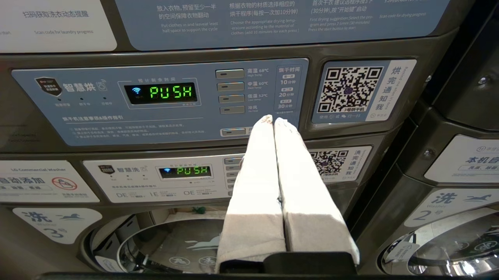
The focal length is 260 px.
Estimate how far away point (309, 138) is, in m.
0.339
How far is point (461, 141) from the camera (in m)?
0.373
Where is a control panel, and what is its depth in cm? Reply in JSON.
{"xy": [156, 101], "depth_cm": 26.9}
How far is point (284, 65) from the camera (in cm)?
24.9
